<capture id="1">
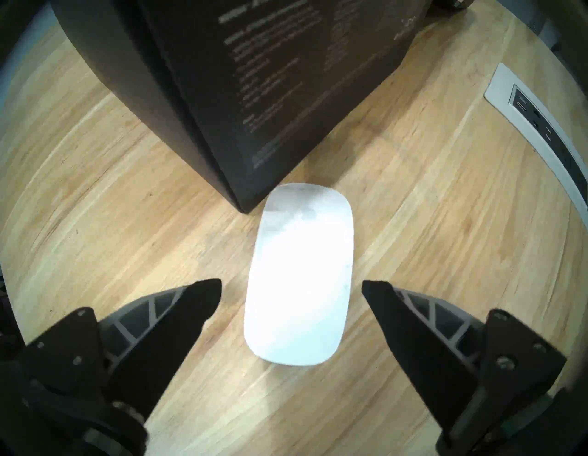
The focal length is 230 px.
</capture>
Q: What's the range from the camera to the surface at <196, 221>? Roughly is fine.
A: 15 centimetres
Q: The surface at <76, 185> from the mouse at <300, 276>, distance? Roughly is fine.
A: 19 centimetres
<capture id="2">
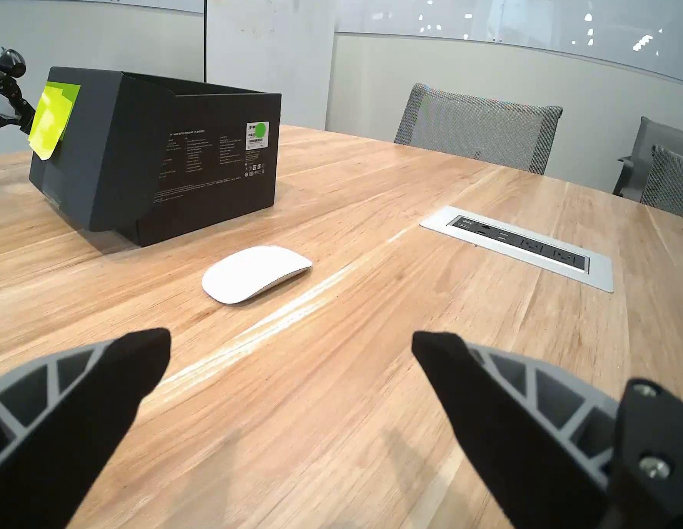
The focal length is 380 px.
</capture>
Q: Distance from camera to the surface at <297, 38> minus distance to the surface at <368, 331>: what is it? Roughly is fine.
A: 204 centimetres
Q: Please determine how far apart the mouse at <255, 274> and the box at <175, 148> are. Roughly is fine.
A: 17 centimetres
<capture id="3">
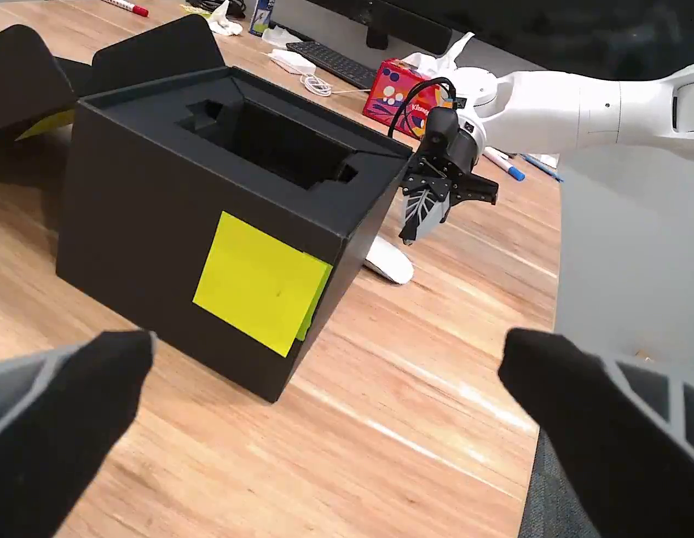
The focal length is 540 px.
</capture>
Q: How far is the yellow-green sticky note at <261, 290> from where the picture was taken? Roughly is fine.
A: 35 centimetres
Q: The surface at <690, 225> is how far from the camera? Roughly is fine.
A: 144 centimetres
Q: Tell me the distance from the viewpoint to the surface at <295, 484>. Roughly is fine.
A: 36 centimetres
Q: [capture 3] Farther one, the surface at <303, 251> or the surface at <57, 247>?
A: The surface at <57, 247>
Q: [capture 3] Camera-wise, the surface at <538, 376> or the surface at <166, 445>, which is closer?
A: The surface at <538, 376>
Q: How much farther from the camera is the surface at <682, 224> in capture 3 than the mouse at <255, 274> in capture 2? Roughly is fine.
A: 112 centimetres
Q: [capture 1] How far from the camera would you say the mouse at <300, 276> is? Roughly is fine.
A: 13 centimetres
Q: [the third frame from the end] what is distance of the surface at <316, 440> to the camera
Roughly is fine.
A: 12 centimetres
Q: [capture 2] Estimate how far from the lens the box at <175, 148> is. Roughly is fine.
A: 36 centimetres
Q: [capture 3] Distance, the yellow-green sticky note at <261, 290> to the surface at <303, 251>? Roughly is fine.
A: 4 centimetres
